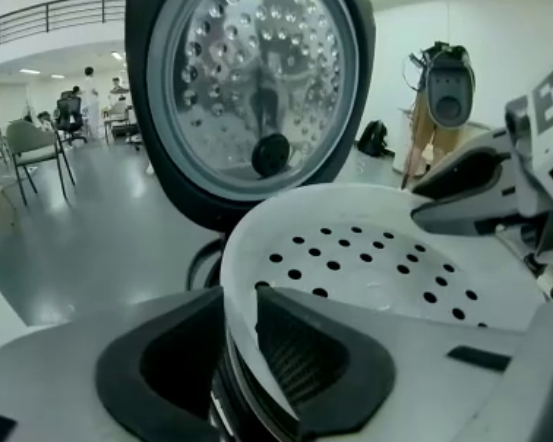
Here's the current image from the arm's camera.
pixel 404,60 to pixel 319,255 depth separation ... 2117 millimeters
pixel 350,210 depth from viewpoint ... 217 millimeters
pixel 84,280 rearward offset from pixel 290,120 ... 776 millimeters
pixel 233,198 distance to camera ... 206 millimeters
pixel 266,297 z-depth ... 101 millimeters
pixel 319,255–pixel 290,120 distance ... 132 millimeters
